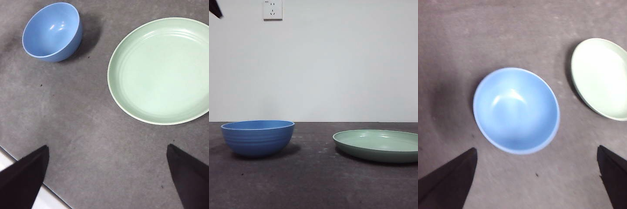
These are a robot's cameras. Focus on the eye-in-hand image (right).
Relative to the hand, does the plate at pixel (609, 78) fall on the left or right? right
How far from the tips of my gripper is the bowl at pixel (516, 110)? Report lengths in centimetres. approx. 23 centimetres
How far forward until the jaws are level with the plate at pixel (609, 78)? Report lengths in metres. approx. 0.36 metres
